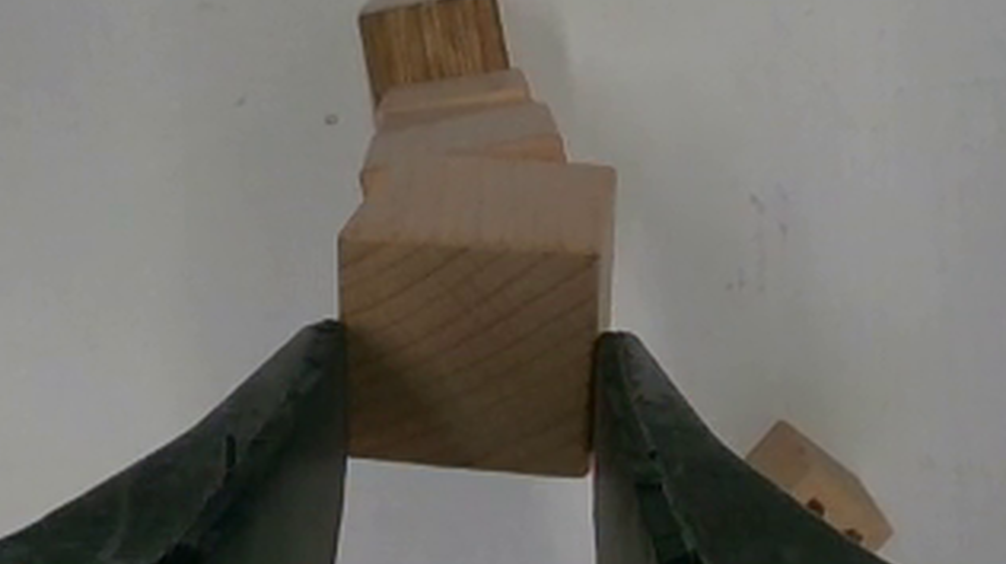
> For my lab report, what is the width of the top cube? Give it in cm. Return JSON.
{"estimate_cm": 3.0}
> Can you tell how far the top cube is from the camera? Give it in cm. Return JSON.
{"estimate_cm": 14.2}
